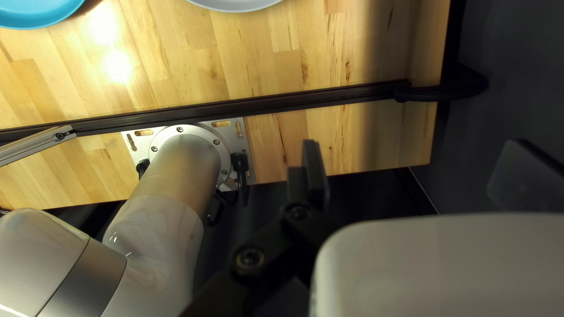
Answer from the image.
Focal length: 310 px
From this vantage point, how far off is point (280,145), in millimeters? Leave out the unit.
487
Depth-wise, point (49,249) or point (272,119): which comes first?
point (49,249)
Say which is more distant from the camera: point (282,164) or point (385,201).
point (385,201)
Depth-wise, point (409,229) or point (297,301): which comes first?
point (409,229)
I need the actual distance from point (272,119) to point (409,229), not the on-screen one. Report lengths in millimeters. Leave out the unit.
395
